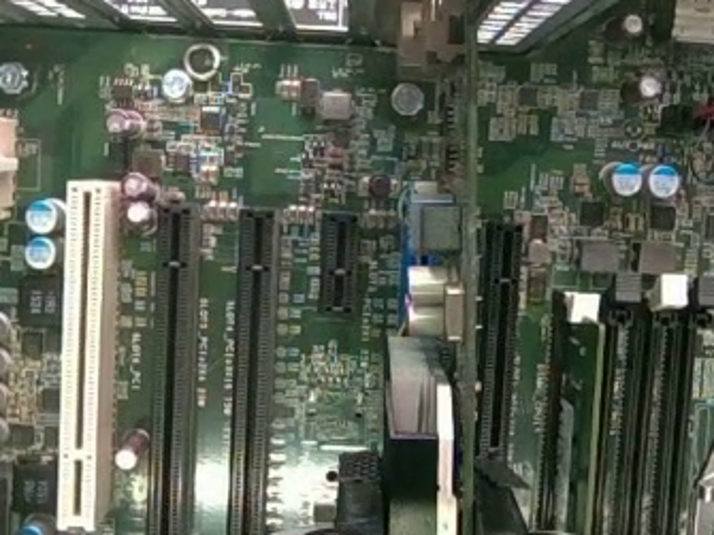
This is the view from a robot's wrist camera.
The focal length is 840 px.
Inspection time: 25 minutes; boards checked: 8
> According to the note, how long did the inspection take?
25 minutes
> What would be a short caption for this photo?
Slots and components on a computer motherboard
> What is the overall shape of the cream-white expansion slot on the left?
Long, narrow rectangle
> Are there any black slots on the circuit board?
Yes, there are
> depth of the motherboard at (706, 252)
Roughly 215 millimetres
